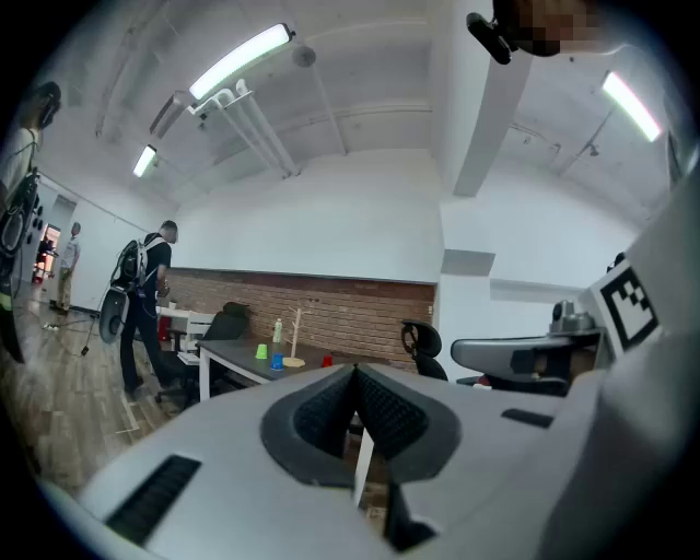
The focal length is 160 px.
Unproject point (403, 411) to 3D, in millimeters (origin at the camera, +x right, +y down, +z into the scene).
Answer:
(25, 63, 64)

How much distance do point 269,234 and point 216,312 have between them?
136.3cm

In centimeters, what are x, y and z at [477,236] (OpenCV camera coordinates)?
(93.6, -32.1, 102.9)

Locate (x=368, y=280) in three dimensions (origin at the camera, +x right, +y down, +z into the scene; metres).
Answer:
(0.154, 0.007, 1.517)

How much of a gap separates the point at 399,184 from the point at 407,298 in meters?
1.17

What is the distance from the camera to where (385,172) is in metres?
1.63

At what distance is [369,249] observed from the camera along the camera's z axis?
1.44 metres

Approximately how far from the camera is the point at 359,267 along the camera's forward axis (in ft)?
4.66

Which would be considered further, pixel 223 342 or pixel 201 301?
pixel 201 301

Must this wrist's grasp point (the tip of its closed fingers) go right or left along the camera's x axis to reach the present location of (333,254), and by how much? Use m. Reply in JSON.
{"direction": "left", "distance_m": 0.180}

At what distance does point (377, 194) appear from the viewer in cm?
157.1

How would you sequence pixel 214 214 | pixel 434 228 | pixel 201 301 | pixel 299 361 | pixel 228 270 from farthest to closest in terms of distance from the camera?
pixel 214 214 > pixel 201 301 > pixel 228 270 > pixel 434 228 > pixel 299 361

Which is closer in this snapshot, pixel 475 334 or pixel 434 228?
pixel 475 334

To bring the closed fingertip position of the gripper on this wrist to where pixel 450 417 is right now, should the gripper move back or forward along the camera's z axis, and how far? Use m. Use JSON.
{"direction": "back", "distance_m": 0.063}

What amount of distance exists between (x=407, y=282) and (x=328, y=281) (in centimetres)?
74.4

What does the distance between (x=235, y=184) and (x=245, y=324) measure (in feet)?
8.43

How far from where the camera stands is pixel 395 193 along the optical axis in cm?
152.7

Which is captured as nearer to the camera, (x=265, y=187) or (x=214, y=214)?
(x=265, y=187)

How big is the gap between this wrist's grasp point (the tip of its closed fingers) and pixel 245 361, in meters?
0.97

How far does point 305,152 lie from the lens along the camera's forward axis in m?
1.93

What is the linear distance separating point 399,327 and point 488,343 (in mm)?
1329

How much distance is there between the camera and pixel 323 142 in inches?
69.73

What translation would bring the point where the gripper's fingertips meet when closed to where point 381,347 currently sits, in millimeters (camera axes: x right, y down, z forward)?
(246, 526, 1228)

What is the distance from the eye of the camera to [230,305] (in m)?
1.64

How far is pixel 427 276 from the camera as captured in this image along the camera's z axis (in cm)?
126.5

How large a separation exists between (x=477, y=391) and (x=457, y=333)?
125.6 cm

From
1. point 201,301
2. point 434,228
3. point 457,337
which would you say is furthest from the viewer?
point 201,301
